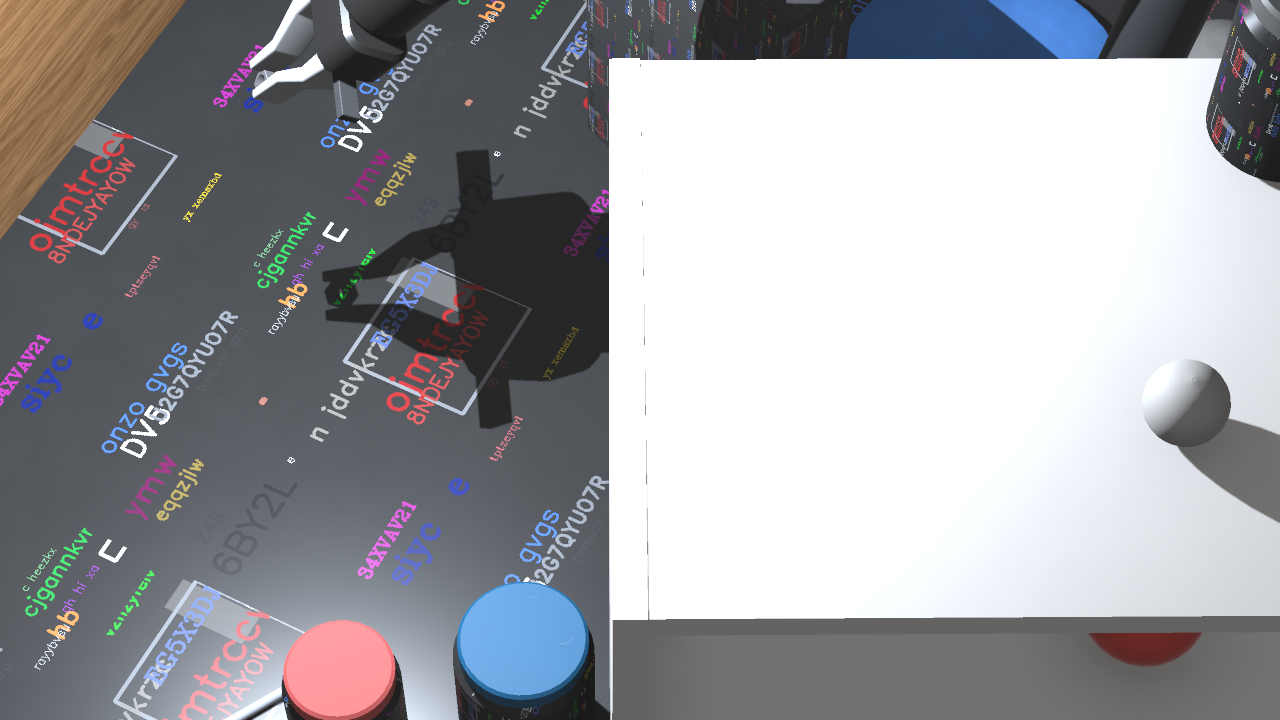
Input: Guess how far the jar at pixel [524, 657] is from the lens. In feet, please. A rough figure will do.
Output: 5ft
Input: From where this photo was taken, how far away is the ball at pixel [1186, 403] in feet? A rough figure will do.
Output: 4ft
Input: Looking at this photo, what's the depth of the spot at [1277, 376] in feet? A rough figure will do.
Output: 4ft
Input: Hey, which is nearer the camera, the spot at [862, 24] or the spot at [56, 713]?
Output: the spot at [56, 713]
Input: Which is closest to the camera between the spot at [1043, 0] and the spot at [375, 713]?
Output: the spot at [375, 713]
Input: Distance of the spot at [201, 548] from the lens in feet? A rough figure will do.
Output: 6ft
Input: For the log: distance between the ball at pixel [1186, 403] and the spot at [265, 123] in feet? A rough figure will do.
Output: 3ft
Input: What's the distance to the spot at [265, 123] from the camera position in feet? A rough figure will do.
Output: 6ft
